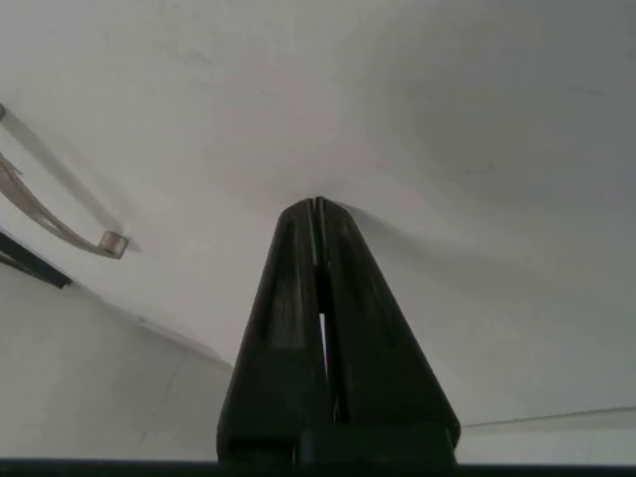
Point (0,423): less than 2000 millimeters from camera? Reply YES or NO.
YES
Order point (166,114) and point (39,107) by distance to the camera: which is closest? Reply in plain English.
I'd say point (166,114).
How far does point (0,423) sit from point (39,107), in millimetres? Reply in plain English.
Approximately 997 millimeters.
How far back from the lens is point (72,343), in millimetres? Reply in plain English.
975 millimeters from the camera.
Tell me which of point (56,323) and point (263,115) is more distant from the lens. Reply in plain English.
Point (56,323) is further.
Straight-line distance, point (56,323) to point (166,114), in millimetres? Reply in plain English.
Somewhere around 1014 millimeters.
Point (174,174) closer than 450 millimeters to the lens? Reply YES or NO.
YES
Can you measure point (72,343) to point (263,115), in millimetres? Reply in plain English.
Roughly 1033 millimeters in a straight line.
